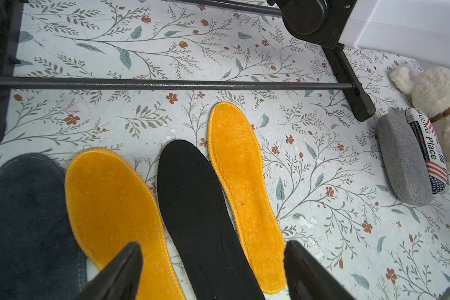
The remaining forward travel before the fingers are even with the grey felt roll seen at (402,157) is 22 cm.
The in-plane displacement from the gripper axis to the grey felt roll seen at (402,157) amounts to 31 cm right and 9 cm down.
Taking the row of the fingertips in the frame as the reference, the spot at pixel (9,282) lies below it.
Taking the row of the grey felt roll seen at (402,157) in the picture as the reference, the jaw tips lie below it.
